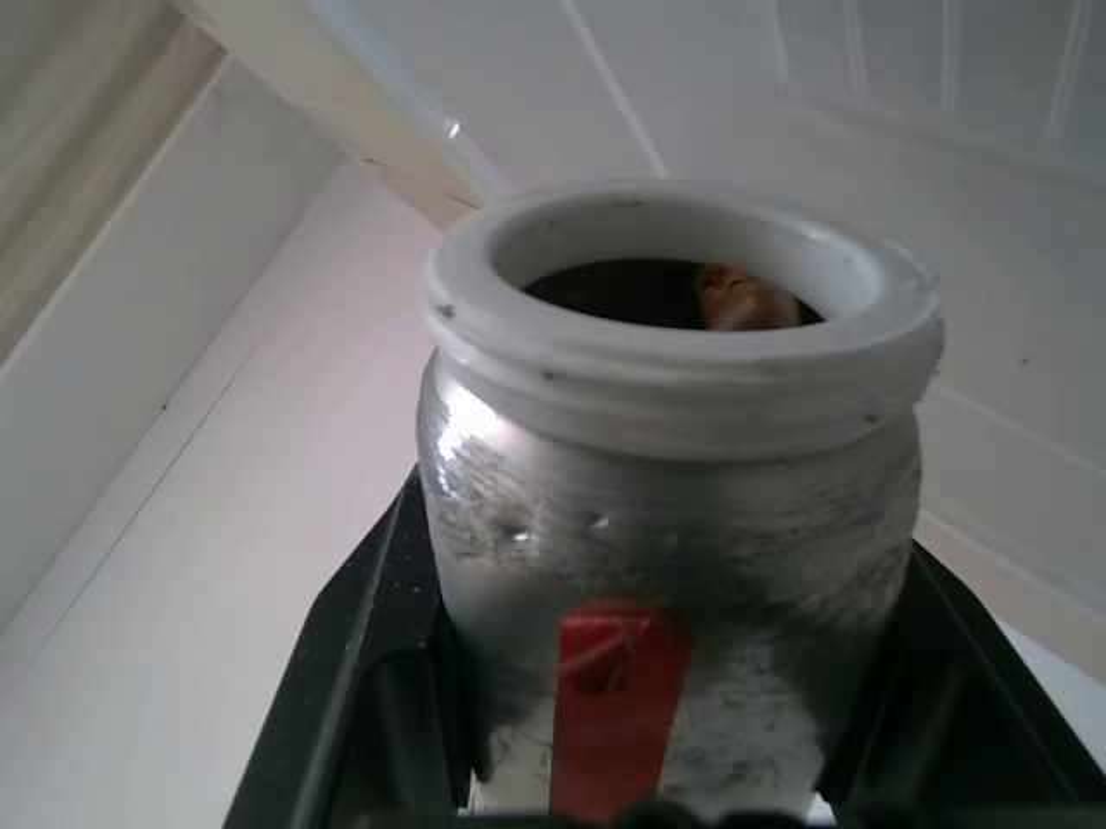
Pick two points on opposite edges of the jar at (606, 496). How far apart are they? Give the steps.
True size: about 4.4 cm
Endpoints: (426, 490), (916, 508)
Size in pixels = sqrt((916 - 426)^2 + (508 - 490)^2) = 490 px
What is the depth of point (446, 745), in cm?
6.4
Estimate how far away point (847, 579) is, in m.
0.057
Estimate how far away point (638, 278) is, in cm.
7.0
